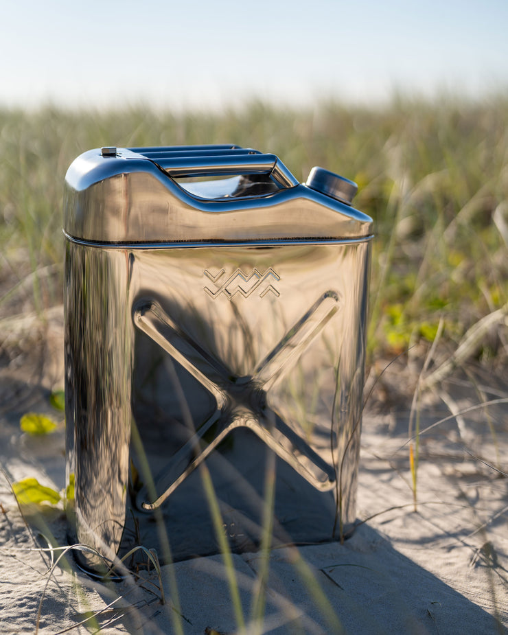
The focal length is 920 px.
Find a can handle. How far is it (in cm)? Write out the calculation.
Location: (215, 162)
Opposite edges: (128, 154), (290, 171)
Size in the image = sqrt((290 - 128)^2 + (171 - 154)^2) = 163 px
Actual size ≈ 18.7 cm
Distance from the camera = focal length * actual size / size in the image = 920 * 18.7 / 163 = 105.5 cm
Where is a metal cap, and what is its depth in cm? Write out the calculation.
Location: (332, 185)
Opposite edges: (309, 175), (355, 195)
Size in the image = sqrt((355 - 309)^2 + (195 - 175)^2) = 50 px
Actual size ≈ 5.8 cm
Distance from the camera = focal length * actual size / size in the image = 920 * 5.8 / 50 = 106.7 cm
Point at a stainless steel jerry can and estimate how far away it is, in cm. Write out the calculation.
Location: (212, 351)
Opposite edges: (205, 553), (212, 148)
Size in the image = sqrt((212 - 205)^2 + (553 - 148)^2) = 405 px
Actual size ≈ 45.6 cm
Distance from the camera = focal length * actual size / size in the image = 920 * 45.6 / 405 = 103.6 cm
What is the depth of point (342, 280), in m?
1.063
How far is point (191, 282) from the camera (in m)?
1.003
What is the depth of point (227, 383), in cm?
104.8
